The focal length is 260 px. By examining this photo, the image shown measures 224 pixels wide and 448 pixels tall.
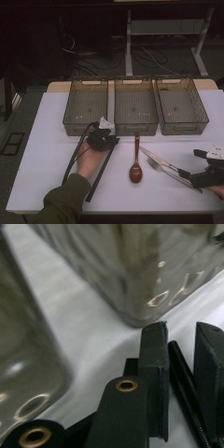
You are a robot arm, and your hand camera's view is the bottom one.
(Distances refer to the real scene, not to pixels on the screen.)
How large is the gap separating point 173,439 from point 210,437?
1.5cm

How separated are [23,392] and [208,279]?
0.097 meters

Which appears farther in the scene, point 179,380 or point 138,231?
point 179,380

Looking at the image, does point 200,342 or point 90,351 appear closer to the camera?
point 200,342

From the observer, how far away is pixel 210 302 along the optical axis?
0.411 feet

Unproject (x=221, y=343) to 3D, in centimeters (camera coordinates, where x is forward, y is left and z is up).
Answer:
(7.7, -3.4, -0.2)

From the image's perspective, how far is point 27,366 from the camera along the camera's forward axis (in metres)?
0.079

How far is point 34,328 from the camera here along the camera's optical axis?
0.229ft

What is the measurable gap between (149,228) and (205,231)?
0.095 feet

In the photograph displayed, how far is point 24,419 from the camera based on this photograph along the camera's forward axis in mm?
105

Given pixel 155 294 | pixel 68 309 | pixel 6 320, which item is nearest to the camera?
pixel 6 320

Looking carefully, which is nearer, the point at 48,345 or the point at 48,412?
the point at 48,345

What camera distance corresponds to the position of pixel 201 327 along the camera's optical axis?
88 millimetres

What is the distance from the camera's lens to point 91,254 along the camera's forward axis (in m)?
0.104

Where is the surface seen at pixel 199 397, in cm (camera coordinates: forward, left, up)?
(8.5, -2.9, -2.1)

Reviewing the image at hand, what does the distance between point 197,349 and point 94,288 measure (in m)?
0.062

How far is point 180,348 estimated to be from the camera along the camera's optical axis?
10.0 centimetres

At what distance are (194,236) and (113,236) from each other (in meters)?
0.029

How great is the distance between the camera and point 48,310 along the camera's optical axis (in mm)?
130

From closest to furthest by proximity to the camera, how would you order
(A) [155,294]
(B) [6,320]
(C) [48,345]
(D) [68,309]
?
1. (B) [6,320]
2. (C) [48,345]
3. (A) [155,294]
4. (D) [68,309]

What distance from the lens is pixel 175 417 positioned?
0.291 feet

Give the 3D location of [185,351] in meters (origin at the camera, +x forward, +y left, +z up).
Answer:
(0.099, -0.029, -0.006)
